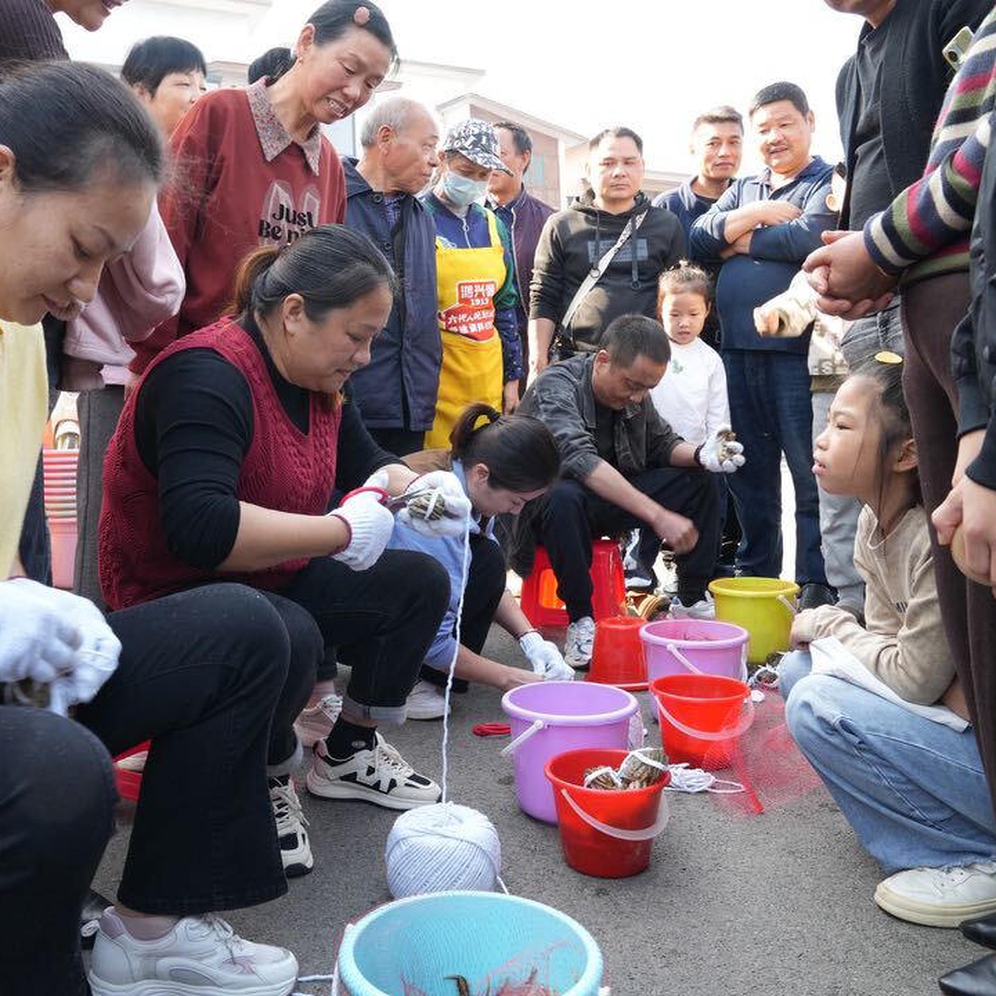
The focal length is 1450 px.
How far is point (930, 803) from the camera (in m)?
2.279
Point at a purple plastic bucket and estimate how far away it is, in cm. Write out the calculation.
Pixel: (559, 732)
Opposite edges: (515, 793), (607, 686)
Size in pixels = sqrt((607 - 515)^2 + (793 - 686)^2) = 141 px
Real size ≈ 25.6 cm
Depth = focal length * real size / size in pixels = 1450 * 25.6 / 141 = 263.3 cm
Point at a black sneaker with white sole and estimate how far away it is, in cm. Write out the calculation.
Pixel: (371, 778)
Opposite edges: (309, 771), (440, 789)
Size in pixels = sqrt((440 - 309)^2 + (789 - 771)^2) = 132 px
Real size ≈ 24.9 cm
Depth = focal length * real size / size in pixels = 1450 * 24.9 / 132 = 273.5 cm
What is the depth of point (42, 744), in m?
1.631
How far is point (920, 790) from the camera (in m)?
2.281
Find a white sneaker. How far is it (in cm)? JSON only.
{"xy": [945, 894], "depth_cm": 222.0}
